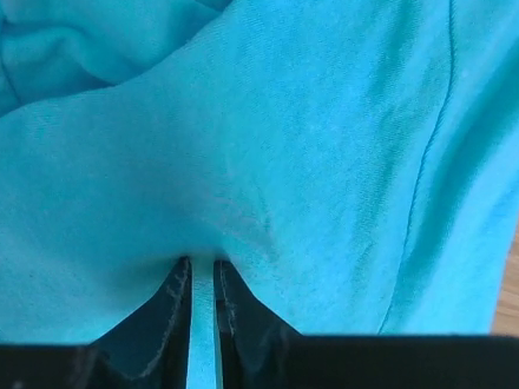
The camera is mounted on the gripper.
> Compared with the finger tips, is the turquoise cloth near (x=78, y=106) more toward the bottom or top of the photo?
Top.
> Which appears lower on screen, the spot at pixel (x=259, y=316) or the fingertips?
The spot at pixel (x=259, y=316).
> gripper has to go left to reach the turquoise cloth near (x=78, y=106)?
Yes.
